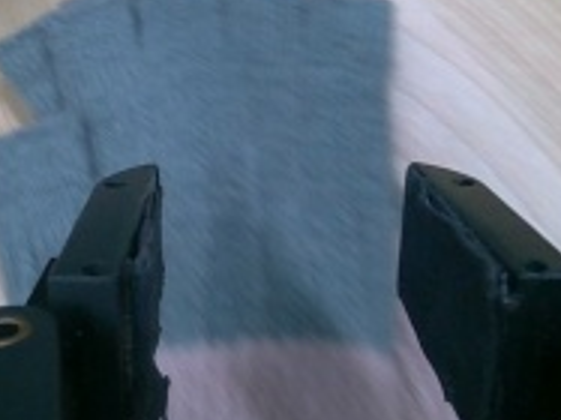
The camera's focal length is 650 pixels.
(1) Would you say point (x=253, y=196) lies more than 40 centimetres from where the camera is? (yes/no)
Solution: no
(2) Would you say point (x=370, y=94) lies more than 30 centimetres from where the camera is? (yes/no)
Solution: no
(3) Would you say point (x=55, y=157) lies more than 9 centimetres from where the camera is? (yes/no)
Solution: yes
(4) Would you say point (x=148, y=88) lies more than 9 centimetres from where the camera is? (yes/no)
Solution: yes
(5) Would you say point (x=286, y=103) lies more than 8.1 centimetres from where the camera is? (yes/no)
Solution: yes
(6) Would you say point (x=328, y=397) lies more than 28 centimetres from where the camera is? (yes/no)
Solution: no
